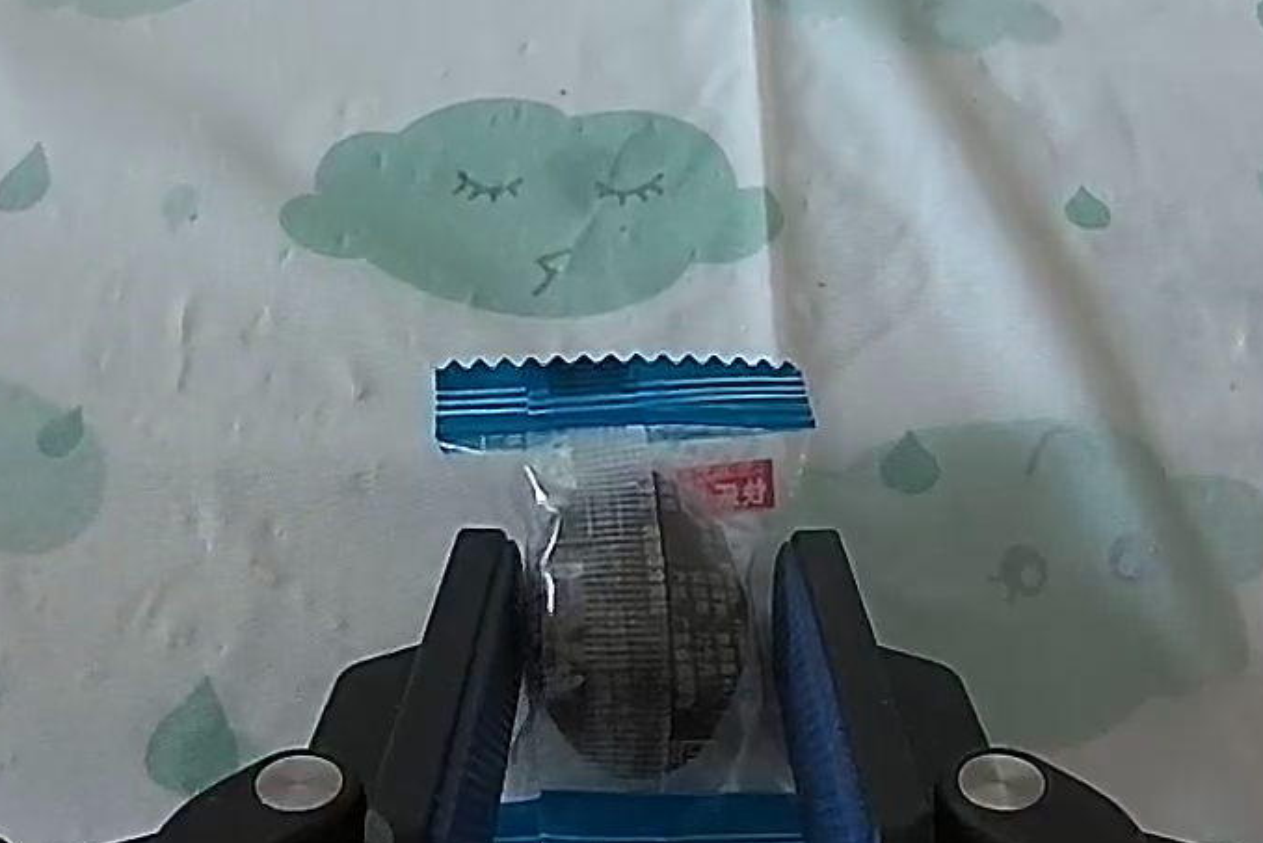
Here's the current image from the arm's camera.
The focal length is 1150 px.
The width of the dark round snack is 0.8 inches.
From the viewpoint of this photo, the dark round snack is 4.3 inches away.
